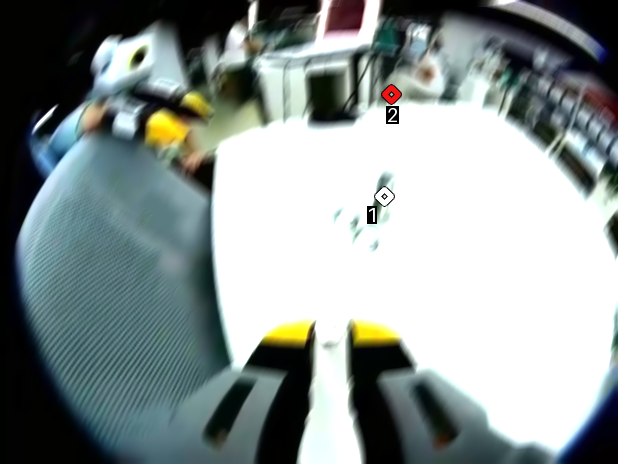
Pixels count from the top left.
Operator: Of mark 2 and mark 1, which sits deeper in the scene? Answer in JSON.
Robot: {"value": "mark 2"}
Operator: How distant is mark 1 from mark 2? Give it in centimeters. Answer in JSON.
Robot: {"value_cm": 225.6}
